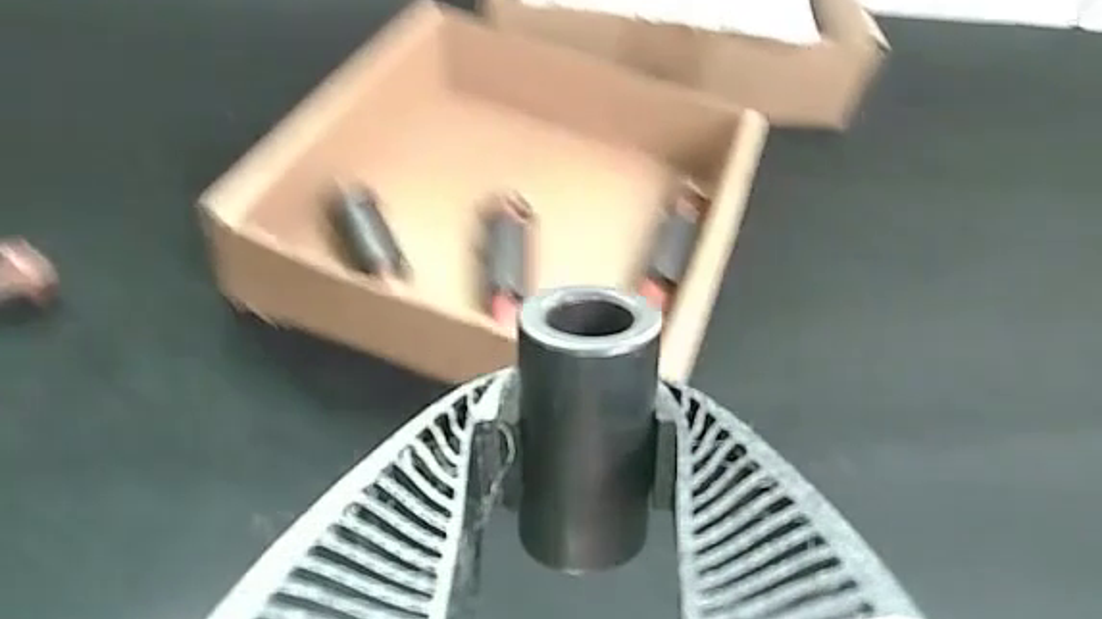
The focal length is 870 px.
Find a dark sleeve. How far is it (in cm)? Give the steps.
Location: (587, 448)
Edges: (585, 570), (590, 287)
Apparent span = √((590 - 585)² + (570 - 287)²) = 283 px
Actual span ≈ 4.1 cm
Distance from the camera = focal length × actual span / apparent span = 870 × 4.1 / 283 = 12.6 cm
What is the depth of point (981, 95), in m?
0.502
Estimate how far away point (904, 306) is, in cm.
37.0
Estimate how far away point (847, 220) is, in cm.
40.3
